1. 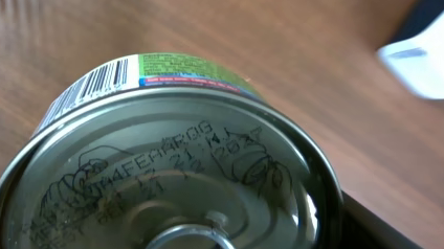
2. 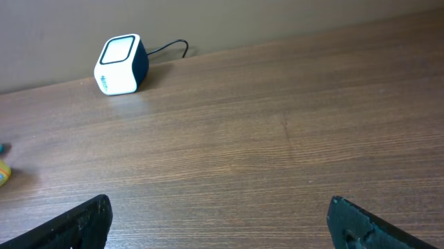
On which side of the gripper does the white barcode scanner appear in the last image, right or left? left
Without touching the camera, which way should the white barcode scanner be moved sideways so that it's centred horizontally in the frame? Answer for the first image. left
